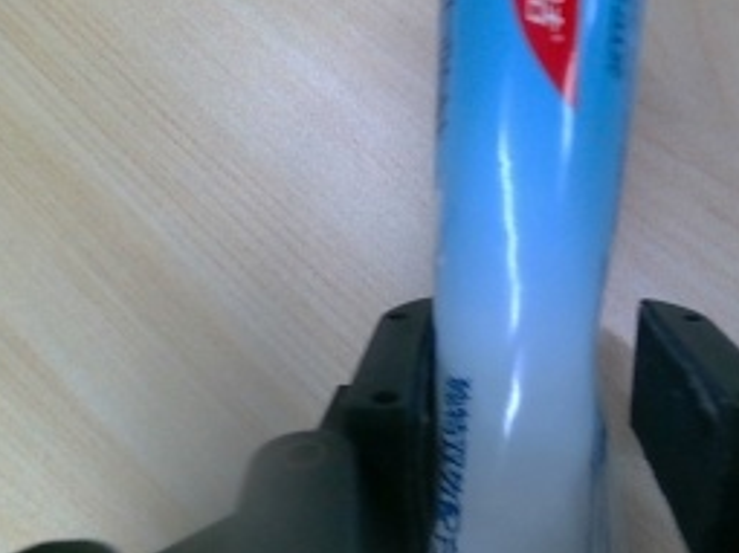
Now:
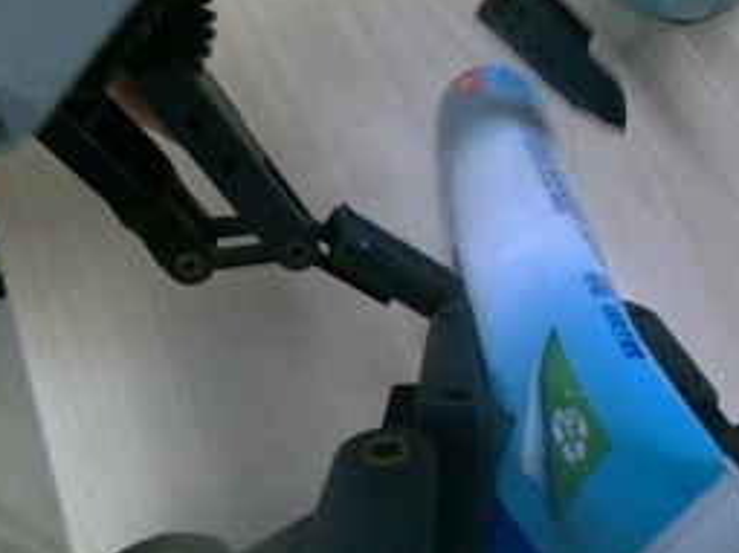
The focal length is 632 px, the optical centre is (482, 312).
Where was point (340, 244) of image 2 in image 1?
moved
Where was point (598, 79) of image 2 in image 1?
moved
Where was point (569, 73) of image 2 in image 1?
moved
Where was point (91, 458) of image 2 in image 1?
out of view
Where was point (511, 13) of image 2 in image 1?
moved
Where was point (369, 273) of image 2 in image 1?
moved
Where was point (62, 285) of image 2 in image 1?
out of view
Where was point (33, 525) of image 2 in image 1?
out of view
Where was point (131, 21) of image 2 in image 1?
moved
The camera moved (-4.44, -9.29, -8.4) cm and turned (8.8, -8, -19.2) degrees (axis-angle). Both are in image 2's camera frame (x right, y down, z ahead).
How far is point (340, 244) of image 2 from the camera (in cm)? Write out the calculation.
In image 1: it moved, so can't triangulate
Estimated depth ≈ 14.7 cm
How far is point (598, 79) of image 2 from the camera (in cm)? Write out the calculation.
In image 1: it moved, so can't triangulate
Estimated depth ≈ 14.6 cm
